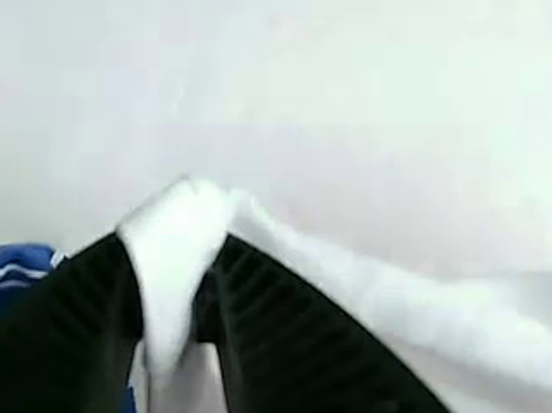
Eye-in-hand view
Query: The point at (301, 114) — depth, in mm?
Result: 439 mm, roughly.
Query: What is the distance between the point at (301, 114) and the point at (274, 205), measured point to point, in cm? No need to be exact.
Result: 6 cm
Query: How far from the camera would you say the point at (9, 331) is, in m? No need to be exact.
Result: 0.10 m, roughly.
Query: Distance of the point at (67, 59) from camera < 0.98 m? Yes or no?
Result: yes
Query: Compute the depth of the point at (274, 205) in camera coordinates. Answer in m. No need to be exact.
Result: Looks like 0.41 m.
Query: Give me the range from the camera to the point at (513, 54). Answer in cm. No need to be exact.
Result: That's 46 cm.
